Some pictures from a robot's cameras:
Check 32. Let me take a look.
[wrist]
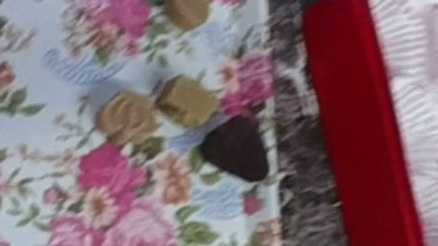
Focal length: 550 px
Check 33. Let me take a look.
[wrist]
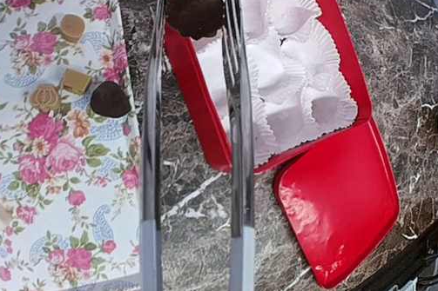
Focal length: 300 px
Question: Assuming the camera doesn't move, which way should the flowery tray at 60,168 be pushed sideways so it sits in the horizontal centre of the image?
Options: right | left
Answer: right

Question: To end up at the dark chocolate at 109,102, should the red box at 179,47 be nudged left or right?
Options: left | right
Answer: left

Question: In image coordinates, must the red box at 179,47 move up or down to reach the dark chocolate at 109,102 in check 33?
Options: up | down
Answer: down

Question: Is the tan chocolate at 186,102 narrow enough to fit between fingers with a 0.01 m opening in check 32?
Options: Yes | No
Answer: No

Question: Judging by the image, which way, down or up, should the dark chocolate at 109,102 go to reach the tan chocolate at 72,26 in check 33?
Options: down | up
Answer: up

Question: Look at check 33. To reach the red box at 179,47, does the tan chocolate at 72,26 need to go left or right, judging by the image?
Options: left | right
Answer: right

